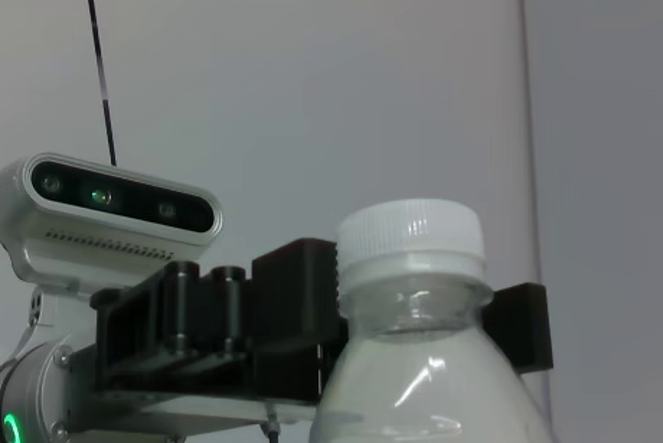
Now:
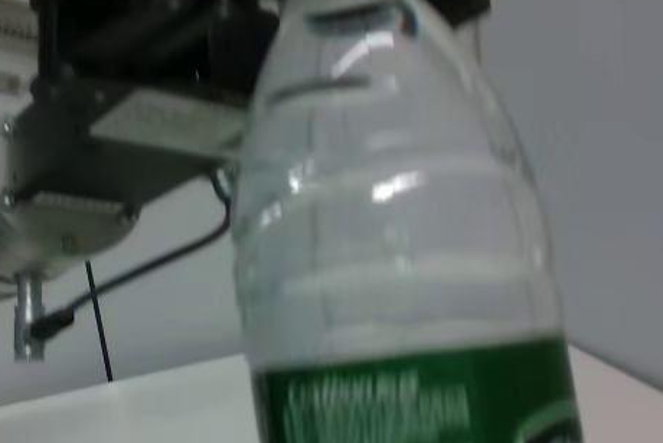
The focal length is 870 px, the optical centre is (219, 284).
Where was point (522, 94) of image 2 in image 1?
[575, 253]
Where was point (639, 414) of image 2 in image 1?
out of view
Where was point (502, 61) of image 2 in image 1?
[554, 219]
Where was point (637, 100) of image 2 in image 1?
out of view
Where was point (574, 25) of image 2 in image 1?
[625, 192]
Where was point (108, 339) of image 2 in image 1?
out of view
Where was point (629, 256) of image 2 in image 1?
out of view
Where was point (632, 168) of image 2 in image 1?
out of view
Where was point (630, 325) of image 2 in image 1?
out of view
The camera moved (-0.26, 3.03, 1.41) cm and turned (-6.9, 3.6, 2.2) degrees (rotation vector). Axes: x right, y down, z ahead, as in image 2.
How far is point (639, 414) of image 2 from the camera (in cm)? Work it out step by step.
In image 1: out of view, so can't triangulate
Depth by eye ≈ 56.8 cm
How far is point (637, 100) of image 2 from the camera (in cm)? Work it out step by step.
In image 1: out of view, so can't triangulate
Depth by eye ≈ 58.8 cm
